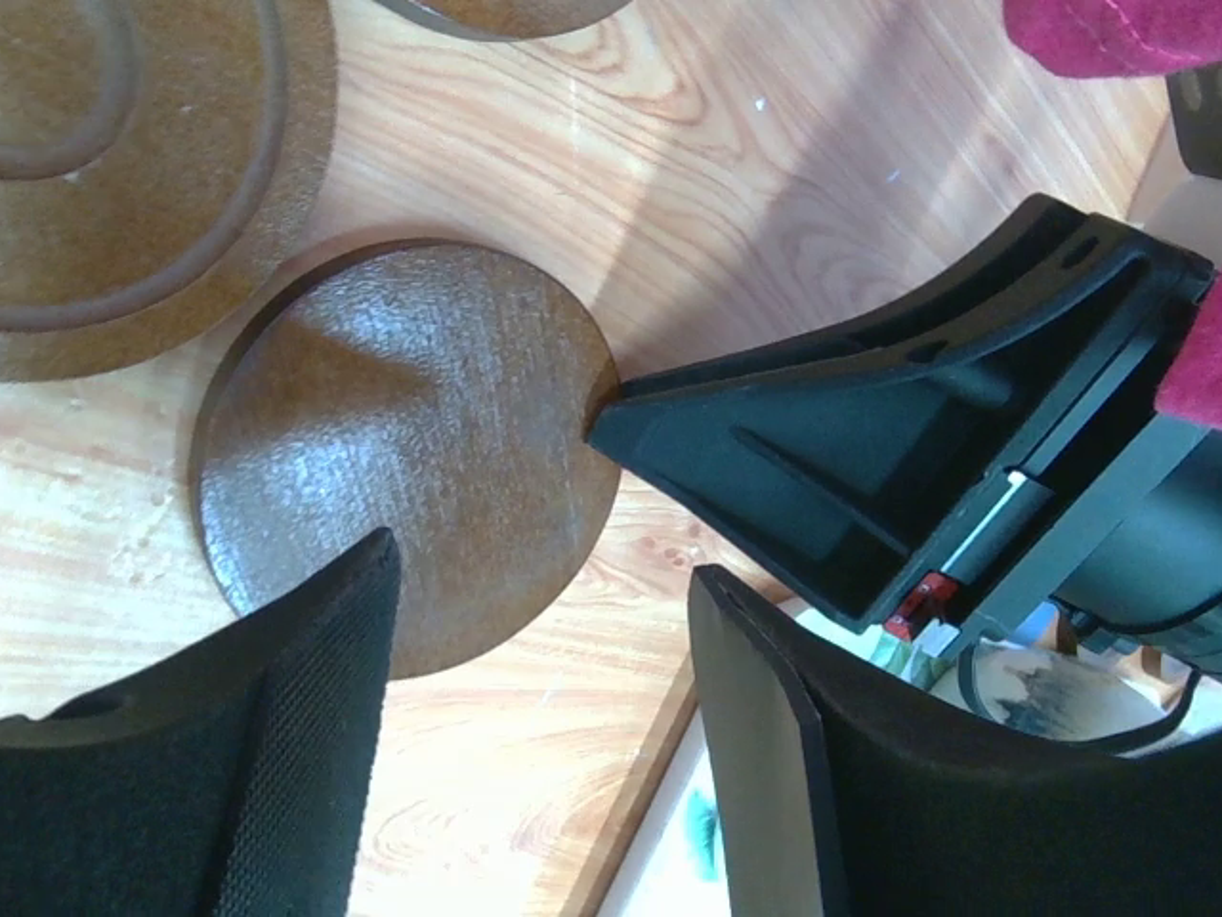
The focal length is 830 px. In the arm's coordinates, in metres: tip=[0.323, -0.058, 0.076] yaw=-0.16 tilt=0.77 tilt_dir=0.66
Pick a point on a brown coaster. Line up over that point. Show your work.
Brown coaster: at (413, 383)
Where the gripper would land: (414, 475)
Error right in the image: about 0.000 m
Error up in the image: about 0.023 m
Image right, in the arm's axes = (cos(yaw), sin(yaw)) = (cos(-0.16), sin(-0.16)) = (0.987, -0.159)
Image up, in the arm's axes = (-sin(yaw), cos(yaw)) = (0.159, 0.987)
Move = error right * image right + error up * image up = 0.000 * (0.987, -0.159) + 0.023 * (0.159, 0.987) = (0.004, 0.023) m
Goal = tip + move = (0.323, -0.058) + (0.004, 0.023) = (0.327, -0.035) m
Distance to move = sqrt(0.004^2 + 0.023^2) = 0.023 m
Already lined up (within 0.02 m)? 0.023 >= 0.02, so no
